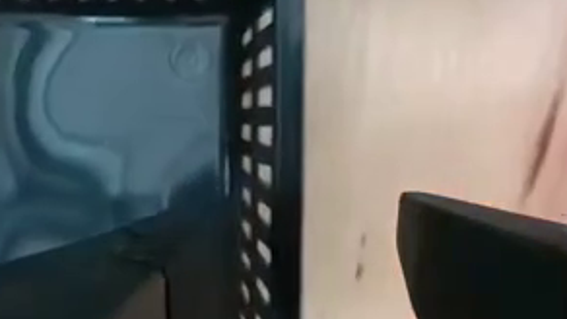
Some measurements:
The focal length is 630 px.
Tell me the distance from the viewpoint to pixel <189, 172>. 15.1 cm.
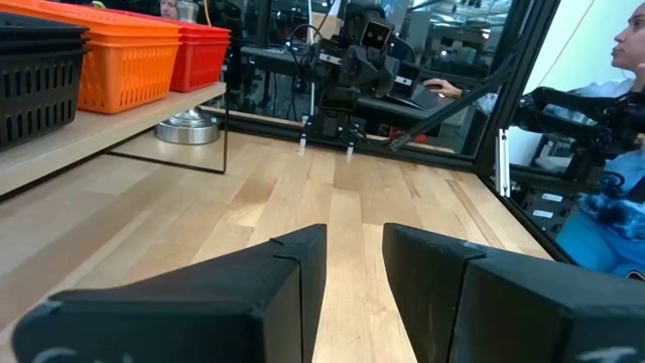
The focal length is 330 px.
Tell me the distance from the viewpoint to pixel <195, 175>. 56.7 cm.
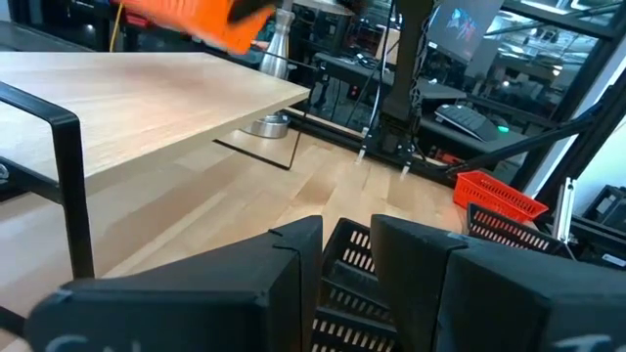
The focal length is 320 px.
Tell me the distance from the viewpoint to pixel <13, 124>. 18.6 cm.
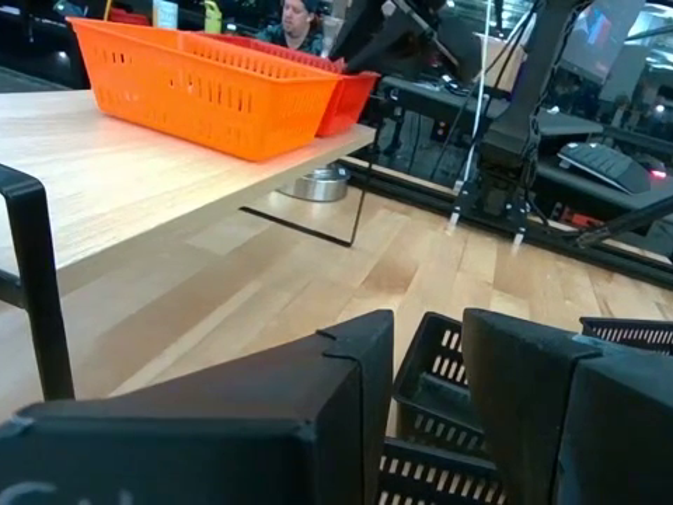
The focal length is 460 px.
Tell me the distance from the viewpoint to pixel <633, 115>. 236.1 cm.
